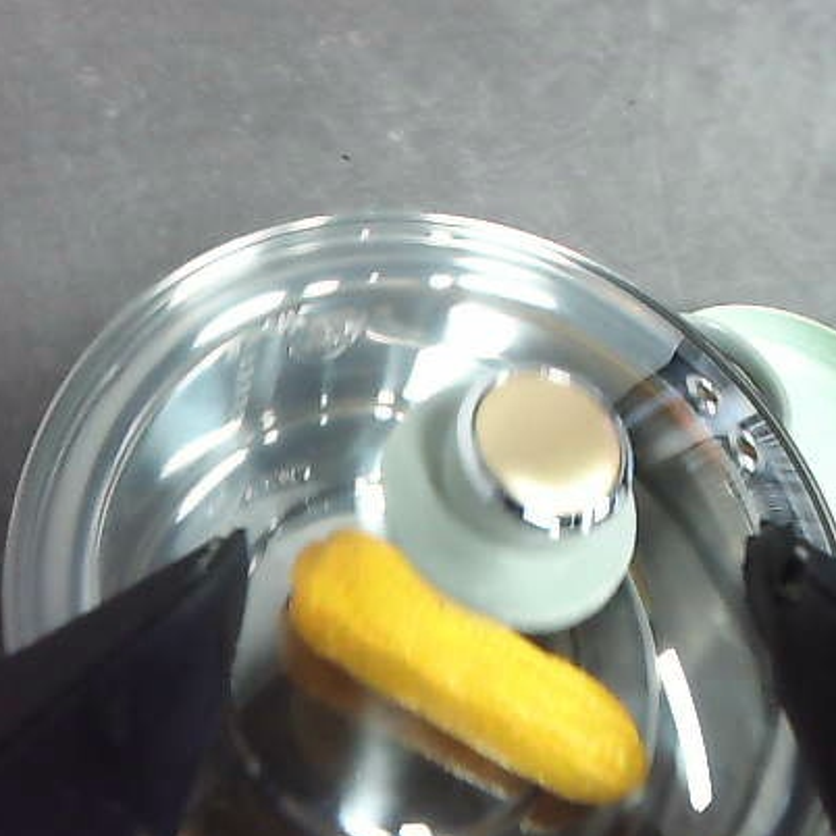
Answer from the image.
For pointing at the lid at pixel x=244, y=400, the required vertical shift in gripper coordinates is down.
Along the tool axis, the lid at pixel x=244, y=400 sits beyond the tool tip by 0.179 m.
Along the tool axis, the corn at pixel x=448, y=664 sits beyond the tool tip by 0.118 m.
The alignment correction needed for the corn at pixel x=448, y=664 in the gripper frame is 0.016 m to the left and 0.111 m down.
